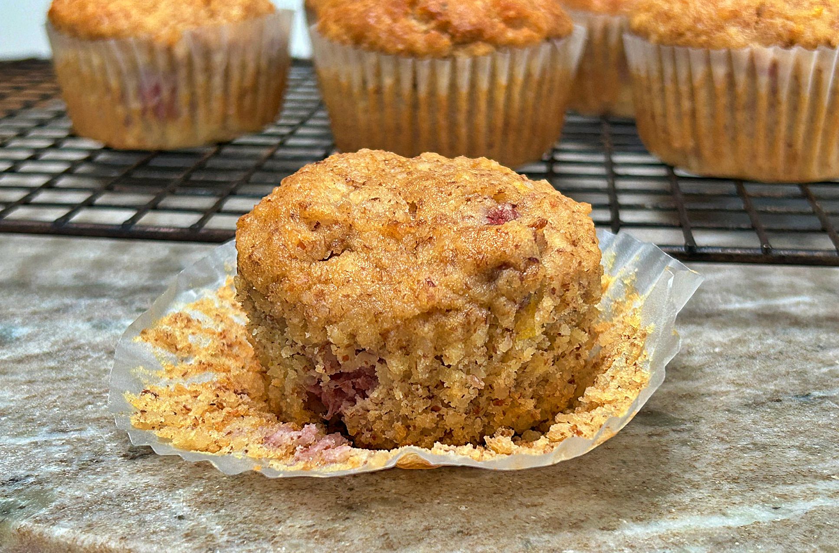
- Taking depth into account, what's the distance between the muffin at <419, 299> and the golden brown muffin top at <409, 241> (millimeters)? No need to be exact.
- About 15 mm, straight-line.
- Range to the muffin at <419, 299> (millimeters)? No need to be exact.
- Roughly 217 mm from the viewpoint.
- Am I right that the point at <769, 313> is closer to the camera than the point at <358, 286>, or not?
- no
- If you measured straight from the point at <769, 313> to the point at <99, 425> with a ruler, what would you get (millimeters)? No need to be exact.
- The distance is about 159 mm.
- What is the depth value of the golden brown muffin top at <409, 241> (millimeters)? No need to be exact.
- It's about 228 mm away.
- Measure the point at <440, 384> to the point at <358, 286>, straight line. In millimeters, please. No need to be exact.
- Roughly 23 mm in a straight line.
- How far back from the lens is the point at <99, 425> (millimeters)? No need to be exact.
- That's 251 mm.
